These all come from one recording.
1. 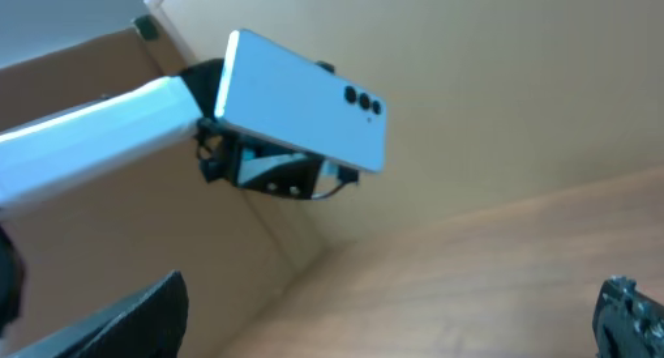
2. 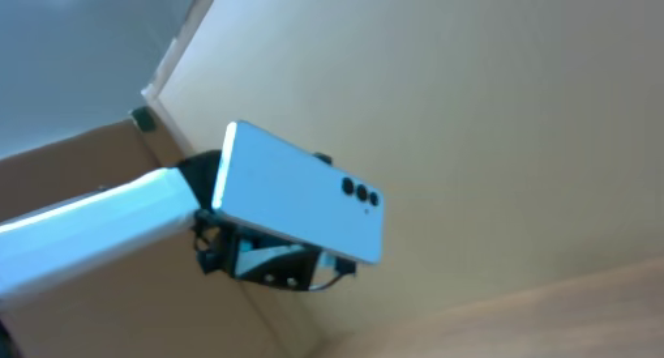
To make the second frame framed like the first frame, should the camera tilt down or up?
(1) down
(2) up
(1)
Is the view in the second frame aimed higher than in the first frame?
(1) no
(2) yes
(2)
